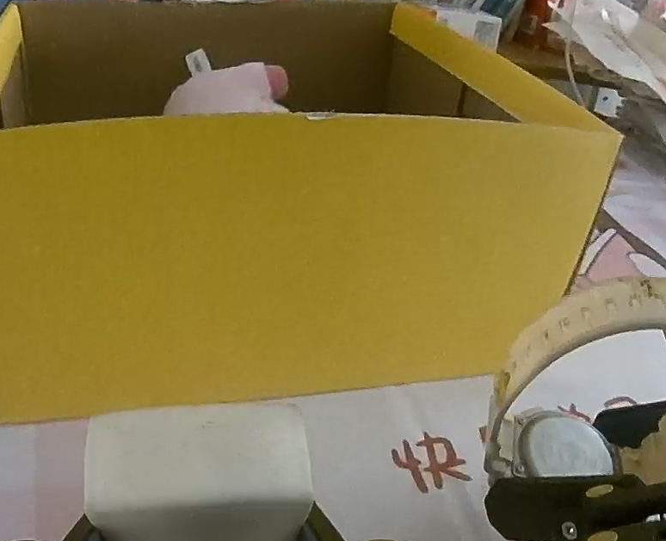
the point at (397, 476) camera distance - 22.8 centimetres.
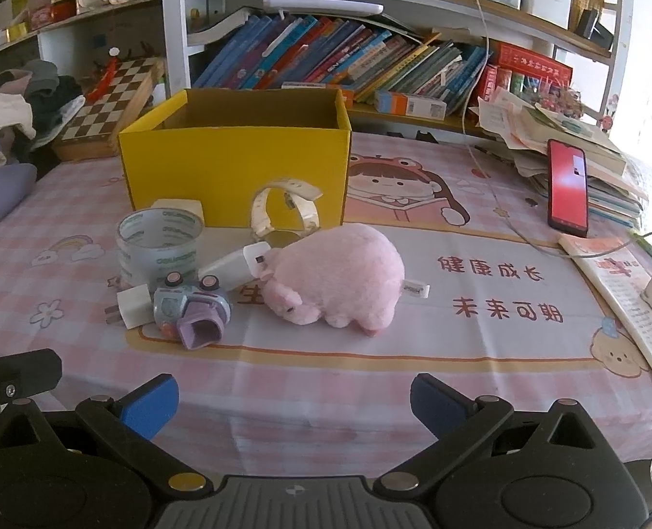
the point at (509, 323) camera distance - 31.2 centimetres.
